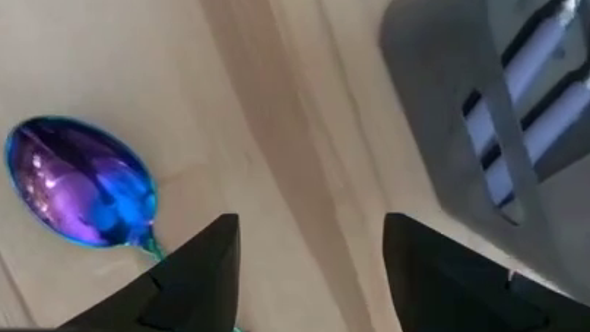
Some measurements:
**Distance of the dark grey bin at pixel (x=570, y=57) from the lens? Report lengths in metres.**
0.246 metres.

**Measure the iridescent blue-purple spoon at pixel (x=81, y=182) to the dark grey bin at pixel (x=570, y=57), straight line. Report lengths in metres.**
0.239 metres.

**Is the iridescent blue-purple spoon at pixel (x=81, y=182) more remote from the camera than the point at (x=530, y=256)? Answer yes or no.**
No.

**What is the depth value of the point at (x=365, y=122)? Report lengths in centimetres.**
22.2 centimetres.

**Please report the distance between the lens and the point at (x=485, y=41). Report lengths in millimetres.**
148 millimetres.

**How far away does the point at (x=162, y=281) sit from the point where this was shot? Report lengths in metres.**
0.071 metres.

